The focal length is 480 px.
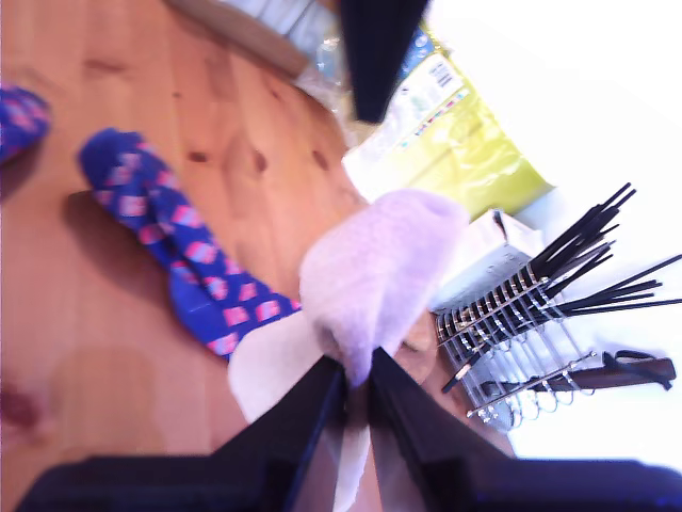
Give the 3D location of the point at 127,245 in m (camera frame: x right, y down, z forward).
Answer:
(-0.173, -0.010, 0.380)

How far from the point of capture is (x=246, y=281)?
0.41 meters

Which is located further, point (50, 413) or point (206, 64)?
point (206, 64)

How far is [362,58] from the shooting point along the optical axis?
0.16 meters

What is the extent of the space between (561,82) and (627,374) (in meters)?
0.39

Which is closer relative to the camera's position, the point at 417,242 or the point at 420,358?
the point at 417,242

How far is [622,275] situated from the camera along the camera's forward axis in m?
0.56

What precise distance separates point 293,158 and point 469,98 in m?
0.23

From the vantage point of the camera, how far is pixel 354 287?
0.12 m

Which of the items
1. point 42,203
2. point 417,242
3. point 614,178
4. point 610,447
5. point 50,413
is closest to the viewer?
point 417,242

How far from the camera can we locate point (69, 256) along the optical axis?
1.119ft

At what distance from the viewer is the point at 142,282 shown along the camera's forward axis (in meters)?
0.37

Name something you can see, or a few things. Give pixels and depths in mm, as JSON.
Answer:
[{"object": "sock", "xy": [372, 266], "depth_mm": 126}]

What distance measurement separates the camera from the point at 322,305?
12.0 cm

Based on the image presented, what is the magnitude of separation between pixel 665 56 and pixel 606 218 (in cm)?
24.4

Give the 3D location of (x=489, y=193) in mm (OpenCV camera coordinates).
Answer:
(177, -81, 604)

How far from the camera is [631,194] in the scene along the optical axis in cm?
47.1

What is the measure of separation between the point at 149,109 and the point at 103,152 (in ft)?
0.53
